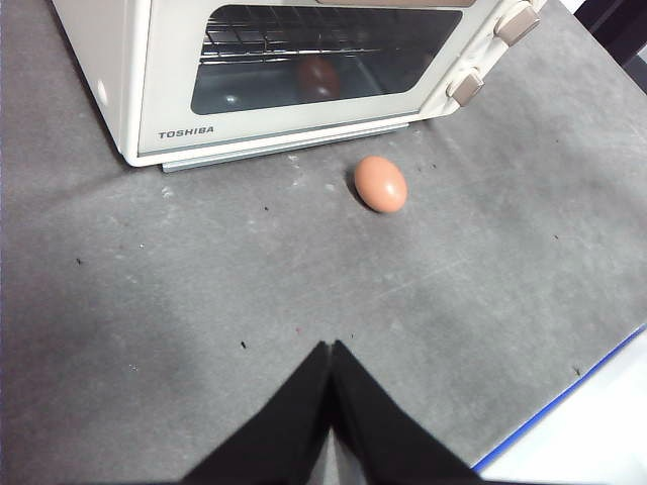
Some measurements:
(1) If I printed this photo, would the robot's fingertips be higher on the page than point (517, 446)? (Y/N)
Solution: Y.
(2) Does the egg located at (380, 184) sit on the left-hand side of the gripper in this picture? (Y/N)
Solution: N.
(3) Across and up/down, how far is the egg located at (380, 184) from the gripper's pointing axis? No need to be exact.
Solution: Right 5 cm, down 3 cm.
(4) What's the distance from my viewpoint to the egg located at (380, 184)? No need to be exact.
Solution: 43 cm.
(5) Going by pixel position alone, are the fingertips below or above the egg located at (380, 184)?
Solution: Below.
